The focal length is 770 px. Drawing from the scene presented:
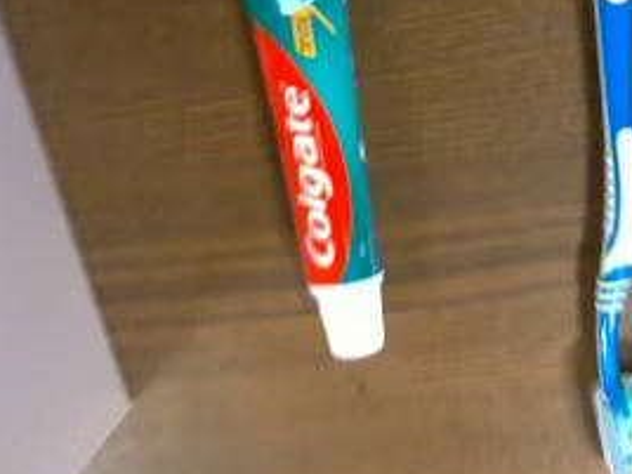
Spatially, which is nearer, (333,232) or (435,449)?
(333,232)

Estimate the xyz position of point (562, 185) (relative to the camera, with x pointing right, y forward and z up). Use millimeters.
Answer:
(70, 210, 15)

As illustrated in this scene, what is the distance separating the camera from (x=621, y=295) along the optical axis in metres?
0.205

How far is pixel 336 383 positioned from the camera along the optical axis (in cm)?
24.4

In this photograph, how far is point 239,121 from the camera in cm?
22.4

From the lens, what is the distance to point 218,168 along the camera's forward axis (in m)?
0.230

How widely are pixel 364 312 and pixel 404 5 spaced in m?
0.083

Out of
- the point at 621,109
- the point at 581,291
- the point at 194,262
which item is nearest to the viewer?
the point at 621,109

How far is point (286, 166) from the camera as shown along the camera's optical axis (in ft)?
0.680

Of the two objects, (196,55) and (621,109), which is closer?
(621,109)

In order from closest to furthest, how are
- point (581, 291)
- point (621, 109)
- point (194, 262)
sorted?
1. point (621, 109)
2. point (581, 291)
3. point (194, 262)

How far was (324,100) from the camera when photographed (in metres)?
0.199

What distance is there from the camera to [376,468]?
0.251m

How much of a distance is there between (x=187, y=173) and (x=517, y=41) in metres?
0.102

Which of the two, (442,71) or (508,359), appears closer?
(442,71)

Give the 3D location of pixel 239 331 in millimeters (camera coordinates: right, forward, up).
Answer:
(-23, 245, -30)

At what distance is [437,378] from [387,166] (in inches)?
2.72

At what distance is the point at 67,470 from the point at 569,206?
0.157 meters

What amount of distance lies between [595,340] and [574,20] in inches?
3.67

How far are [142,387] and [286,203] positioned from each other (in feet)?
0.271

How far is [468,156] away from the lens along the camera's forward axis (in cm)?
21.4

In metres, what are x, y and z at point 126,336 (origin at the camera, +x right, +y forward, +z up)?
(-0.060, 0.253, -0.032)

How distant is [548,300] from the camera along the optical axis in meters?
0.221
